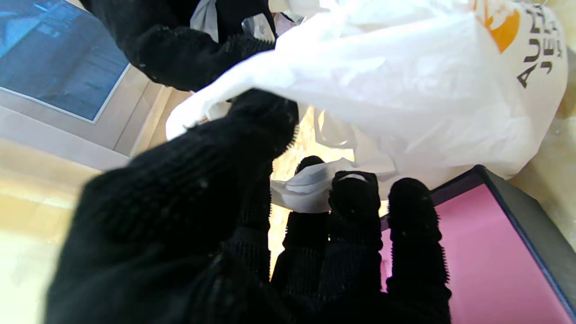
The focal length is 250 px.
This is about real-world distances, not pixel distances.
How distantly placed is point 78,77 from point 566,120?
551 mm

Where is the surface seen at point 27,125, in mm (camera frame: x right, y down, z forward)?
(-321, -50, 300)

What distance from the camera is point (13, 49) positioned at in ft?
1.081

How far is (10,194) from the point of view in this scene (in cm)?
26.9

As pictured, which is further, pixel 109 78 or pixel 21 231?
pixel 109 78

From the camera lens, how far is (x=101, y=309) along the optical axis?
0.043 meters

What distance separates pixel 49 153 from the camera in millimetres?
303

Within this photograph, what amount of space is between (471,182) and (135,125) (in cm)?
43.1

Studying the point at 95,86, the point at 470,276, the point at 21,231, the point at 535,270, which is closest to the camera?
the point at 535,270

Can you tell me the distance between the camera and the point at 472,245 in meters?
0.182

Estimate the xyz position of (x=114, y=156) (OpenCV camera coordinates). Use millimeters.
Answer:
(-242, -14, 344)

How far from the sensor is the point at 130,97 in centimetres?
40.4

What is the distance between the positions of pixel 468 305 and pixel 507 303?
0.024 metres

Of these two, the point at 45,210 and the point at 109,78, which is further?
the point at 109,78

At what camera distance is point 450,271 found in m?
0.189

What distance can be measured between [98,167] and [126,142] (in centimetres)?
5.5

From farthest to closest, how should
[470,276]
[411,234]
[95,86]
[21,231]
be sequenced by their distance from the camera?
[95,86]
[21,231]
[470,276]
[411,234]

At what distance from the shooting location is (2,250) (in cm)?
25.3

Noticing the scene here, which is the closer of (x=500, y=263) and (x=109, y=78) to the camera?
(x=500, y=263)

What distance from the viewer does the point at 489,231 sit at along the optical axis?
0.575 ft

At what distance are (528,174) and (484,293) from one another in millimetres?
87

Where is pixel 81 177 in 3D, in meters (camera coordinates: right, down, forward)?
(-0.263, 0.015, 0.314)
